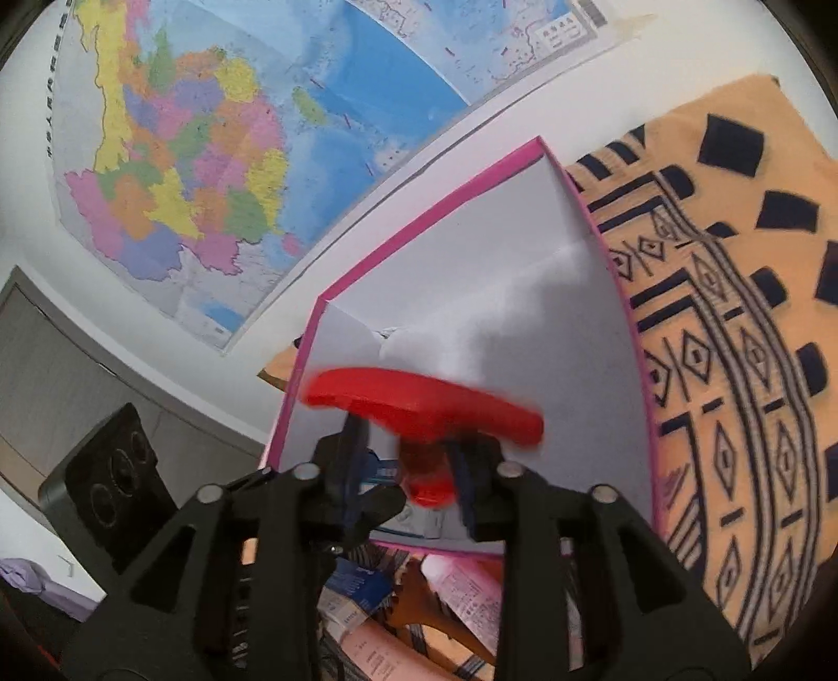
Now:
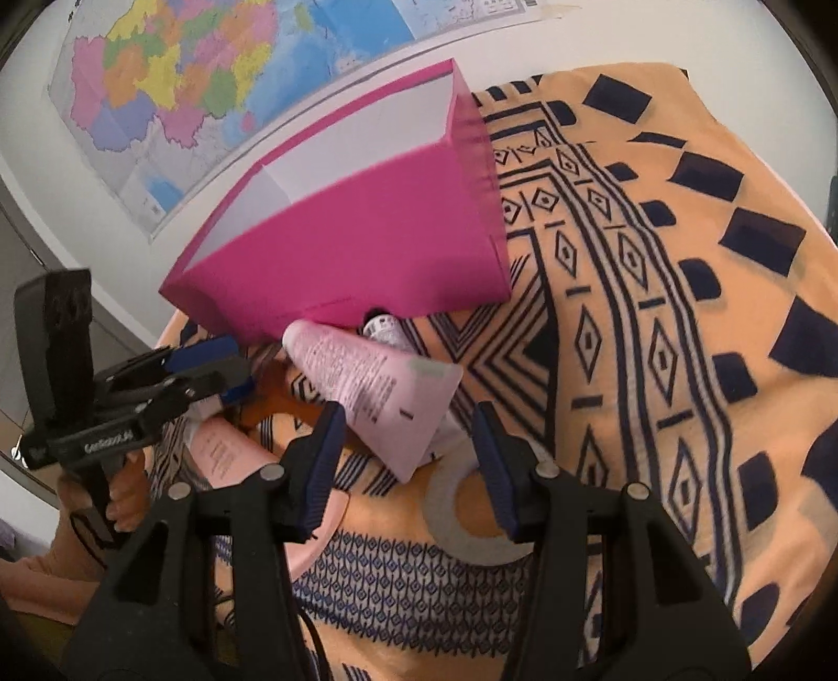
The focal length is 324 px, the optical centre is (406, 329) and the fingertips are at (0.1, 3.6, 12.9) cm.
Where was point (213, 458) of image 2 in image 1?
[370, 664]
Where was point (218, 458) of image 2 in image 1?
[376, 665]
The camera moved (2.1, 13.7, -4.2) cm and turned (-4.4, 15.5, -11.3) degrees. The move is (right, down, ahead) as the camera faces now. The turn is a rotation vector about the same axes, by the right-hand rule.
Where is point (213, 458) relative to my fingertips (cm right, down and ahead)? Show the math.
In image 1: (370, 664)
Lens distortion: too large to triangulate
Depth ≈ 18.1 cm
Right of the camera ≈ -13.3 cm
Down from the camera ≈ 8.9 cm
Offset = (right, down, depth) − fingertips = (-13.3, 8.9, 18.1) − (0.1, 3.6, 12.9) = (-13.4, 5.3, 5.2) cm
If I closed now, would that point be between the fingertips? no
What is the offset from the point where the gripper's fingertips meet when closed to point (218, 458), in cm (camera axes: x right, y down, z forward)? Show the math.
In image 1: (376, 665)
Lens distortion: too large to triangulate
Depth ≈ 18.0 cm
Right of the camera ≈ -12.7 cm
Down from the camera ≈ 8.7 cm
Offset = (right, down, depth) − fingertips = (-12.7, 8.7, 18.0) − (0.1, 3.6, 12.9) = (-12.8, 5.1, 5.1) cm
If I closed now, would that point be between the fingertips? no
